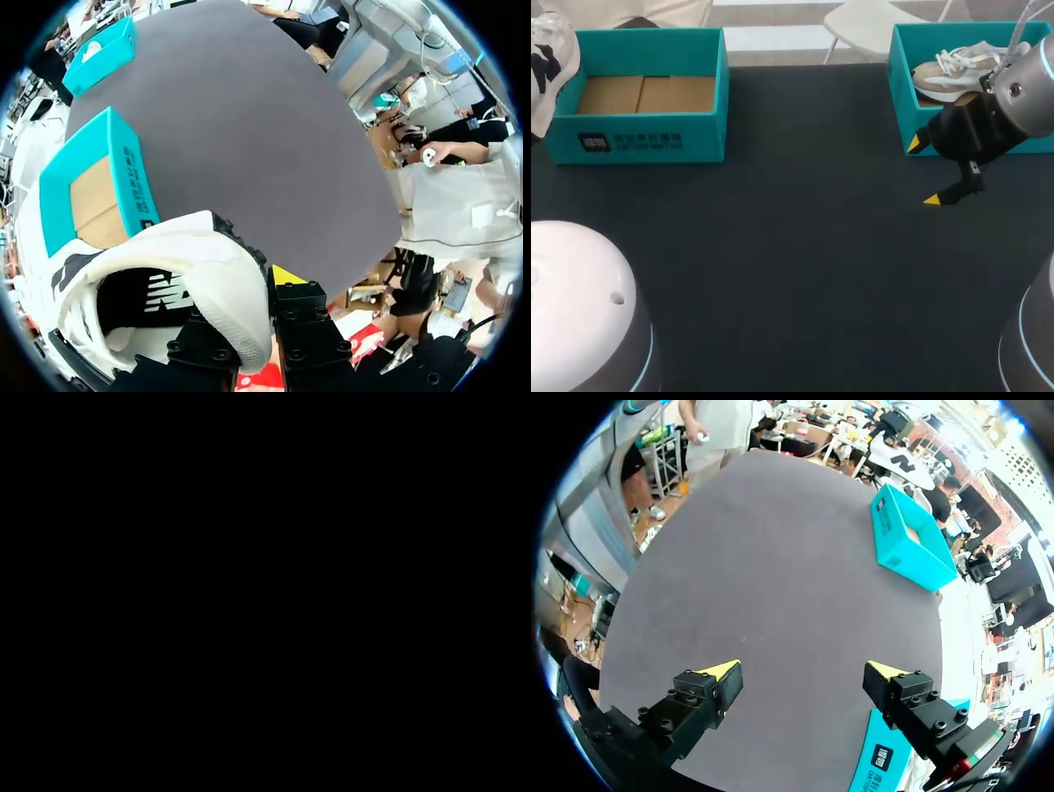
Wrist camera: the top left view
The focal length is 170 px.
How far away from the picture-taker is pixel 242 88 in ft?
1.32

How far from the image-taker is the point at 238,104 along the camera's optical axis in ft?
1.29

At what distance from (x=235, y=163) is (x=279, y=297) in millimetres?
328

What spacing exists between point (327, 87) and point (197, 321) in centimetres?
65.2

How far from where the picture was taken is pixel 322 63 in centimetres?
150.5

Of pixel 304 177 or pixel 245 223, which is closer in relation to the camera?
pixel 245 223

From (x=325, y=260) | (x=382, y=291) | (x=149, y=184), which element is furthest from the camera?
(x=382, y=291)

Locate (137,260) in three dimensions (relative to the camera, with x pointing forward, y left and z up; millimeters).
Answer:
(68, 63, -31)

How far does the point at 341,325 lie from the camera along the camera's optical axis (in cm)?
88.8

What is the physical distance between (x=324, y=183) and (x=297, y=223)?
12.3 cm

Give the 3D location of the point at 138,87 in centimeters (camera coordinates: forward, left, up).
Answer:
(34.7, 37.6, 34.9)

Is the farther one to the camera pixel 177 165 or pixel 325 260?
pixel 325 260

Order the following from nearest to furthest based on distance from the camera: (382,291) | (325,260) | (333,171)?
(325,260) < (333,171) < (382,291)

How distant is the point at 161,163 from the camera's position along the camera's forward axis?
0.34 meters

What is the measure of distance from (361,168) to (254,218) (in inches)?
13.63

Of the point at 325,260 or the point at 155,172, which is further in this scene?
the point at 325,260

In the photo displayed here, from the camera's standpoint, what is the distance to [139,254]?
7.0 centimetres

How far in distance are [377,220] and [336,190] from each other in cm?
18.2

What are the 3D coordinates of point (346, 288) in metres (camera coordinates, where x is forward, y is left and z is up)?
(0.385, -0.237, -0.243)

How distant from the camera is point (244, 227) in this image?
358 mm

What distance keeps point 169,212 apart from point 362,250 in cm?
49.6

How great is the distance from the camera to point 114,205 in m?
0.30

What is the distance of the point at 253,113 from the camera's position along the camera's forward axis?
1.303ft
